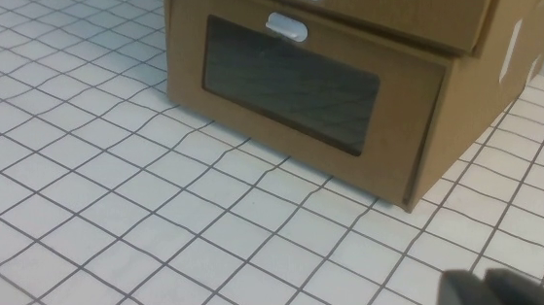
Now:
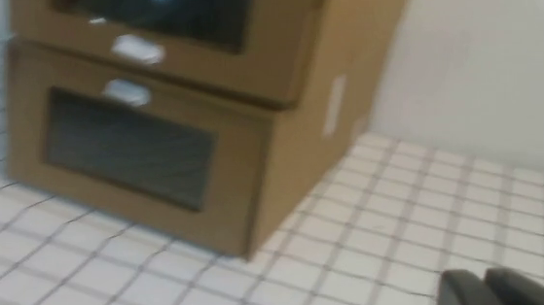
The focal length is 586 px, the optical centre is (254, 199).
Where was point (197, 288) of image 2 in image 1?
[354, 232]
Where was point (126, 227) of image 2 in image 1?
[282, 161]
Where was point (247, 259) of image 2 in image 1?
[408, 209]
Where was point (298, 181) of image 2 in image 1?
[469, 129]
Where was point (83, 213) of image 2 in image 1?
[240, 142]
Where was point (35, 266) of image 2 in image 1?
[201, 191]
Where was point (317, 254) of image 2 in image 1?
[483, 211]
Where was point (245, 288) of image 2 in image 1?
[405, 240]
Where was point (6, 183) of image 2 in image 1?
[168, 105]
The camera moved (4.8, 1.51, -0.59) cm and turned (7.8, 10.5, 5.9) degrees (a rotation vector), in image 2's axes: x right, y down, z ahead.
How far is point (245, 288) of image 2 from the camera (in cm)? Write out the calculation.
In image 1: (405, 240)
Lens distortion: small
Corrected for the turn = (405, 240) rotated by (-7.8, -10.5, -5.9) degrees = (303, 309)
Shift in x = 303 - 245 = 58 px
Pixels from centre = 303 - 254 = 49 px
Depth = (focal length * move right - pixels from centre * move ahead) / shift = (586 * 4.8 - 49 * (-0.59)) / 58 = (2812.8 - (-28.91)) / 58 = 2841.71 / 58 = 49.0 cm
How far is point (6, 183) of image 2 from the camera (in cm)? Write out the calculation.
In image 1: (168, 105)
Lens distortion: small
Corrected for the turn = (168, 105) rotated by (-7.8, -10.5, -5.9) degrees = (50, 198)
Shift in x = 50 - 6 = 44 px
Pixels from centre = 50 - 254 = -204 px
Depth = (focal length * move right - pixels from centre * move ahead) / shift = (586 * 4.8 - (-204) * (-0.59)) / 44 = (2812.8 - 120.36) / 44 = 2692.44 / 44 = 61.2 cm
